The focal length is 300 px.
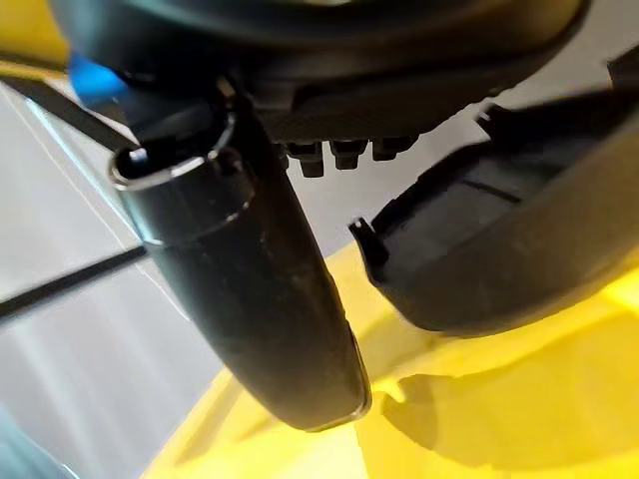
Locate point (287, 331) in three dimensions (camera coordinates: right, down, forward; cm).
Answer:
(-0.7, 1.8, 6.5)

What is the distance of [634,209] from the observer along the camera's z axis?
10.1 centimetres

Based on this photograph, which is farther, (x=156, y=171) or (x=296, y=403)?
(x=296, y=403)

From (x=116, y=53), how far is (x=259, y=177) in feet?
0.093

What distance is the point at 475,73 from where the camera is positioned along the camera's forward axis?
0.058m

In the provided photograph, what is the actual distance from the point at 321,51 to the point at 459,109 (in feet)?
0.125

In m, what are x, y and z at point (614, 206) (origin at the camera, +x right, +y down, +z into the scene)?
(0.100, -0.015, 0.101)

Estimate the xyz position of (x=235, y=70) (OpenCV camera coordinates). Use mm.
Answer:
(-14, -31, 52)

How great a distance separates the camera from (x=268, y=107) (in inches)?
2.37

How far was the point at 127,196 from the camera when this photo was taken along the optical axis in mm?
50

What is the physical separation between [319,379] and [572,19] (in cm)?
9.1

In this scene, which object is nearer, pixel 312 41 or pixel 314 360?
pixel 312 41

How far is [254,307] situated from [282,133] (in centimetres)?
4.5

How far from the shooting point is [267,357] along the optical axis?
67 millimetres

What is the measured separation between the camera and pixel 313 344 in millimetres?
69

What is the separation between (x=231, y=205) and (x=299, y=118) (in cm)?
2.9

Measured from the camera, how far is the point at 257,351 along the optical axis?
0.066 m

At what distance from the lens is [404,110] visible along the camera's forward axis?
0.225ft

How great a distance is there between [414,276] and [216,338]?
8.0 cm

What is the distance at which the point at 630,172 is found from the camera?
3.85 inches

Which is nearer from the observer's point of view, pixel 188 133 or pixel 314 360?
pixel 188 133
